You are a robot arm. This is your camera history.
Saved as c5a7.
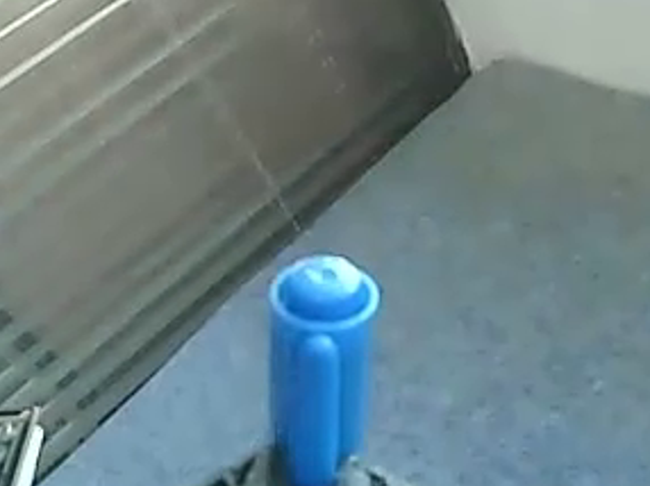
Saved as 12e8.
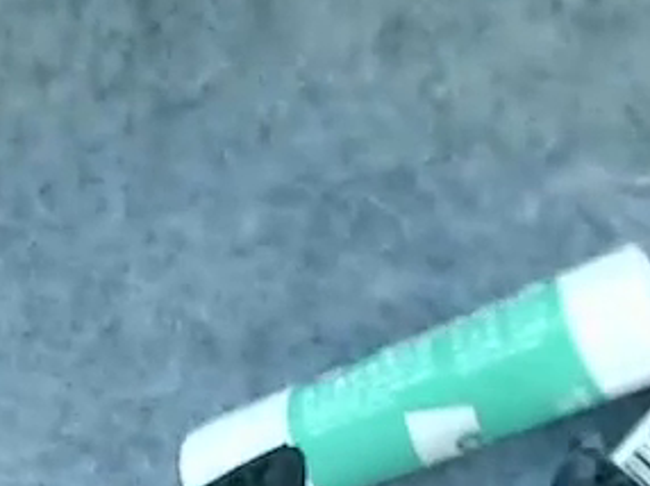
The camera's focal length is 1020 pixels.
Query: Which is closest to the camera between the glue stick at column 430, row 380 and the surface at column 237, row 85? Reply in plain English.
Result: Of the glue stick at column 430, row 380 and the surface at column 237, row 85, the one in front from the camera's view is the glue stick at column 430, row 380.
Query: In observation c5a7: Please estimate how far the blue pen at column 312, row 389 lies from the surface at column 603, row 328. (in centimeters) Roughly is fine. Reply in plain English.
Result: The vector from the blue pen at column 312, row 389 to the surface at column 603, row 328 has a length of 46 cm.
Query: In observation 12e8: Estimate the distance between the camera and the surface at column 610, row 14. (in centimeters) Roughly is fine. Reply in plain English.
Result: The surface at column 610, row 14 sits 16 cm from the camera.
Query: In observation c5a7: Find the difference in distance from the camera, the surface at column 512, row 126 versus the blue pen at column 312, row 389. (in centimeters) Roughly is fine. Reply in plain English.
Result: With the blue pen at column 312, row 389 set to zero depth, the surface at column 512, row 126 sits at 61 cm.
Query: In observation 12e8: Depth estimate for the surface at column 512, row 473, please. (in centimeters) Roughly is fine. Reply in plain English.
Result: The surface at column 512, row 473 has a depth from the camera of 16 cm.
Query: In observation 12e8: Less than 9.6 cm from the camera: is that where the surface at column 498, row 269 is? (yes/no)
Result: No.
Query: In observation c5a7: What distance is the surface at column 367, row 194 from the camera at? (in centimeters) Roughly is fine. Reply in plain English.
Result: The z-distance from the camera to the surface at column 367, row 194 is 75 cm.
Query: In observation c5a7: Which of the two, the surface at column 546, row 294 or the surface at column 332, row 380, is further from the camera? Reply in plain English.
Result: Between the surface at column 332, row 380 and the surface at column 546, row 294, the one that lies farther from the camera is the surface at column 546, row 294.
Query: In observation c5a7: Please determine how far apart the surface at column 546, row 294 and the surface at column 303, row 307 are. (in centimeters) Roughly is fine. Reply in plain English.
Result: The distance from the surface at column 546, row 294 to the surface at column 303, row 307 is 49 cm.
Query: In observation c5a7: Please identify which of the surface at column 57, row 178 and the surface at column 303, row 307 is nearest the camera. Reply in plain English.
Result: Looking at the surface at column 57, row 178 and the surface at column 303, row 307, what sits nearer the lens is the surface at column 303, row 307.
